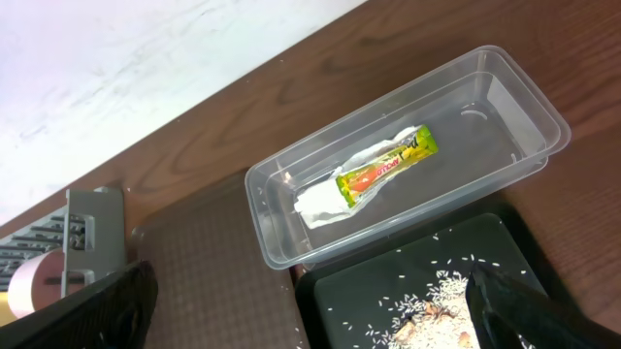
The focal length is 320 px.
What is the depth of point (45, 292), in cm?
48.5
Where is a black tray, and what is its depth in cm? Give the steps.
Location: (481, 231)
Edges: (296, 297), (541, 251)
Span in pixels = √((541 - 296)² + (297 - 251)²) = 249 px
Actual span ≈ 29.6 cm
Depth = focal length · actual span / span in pixels = 320 · 29.6 / 249 = 38.0 cm
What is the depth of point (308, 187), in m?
0.452
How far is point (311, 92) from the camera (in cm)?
52.3
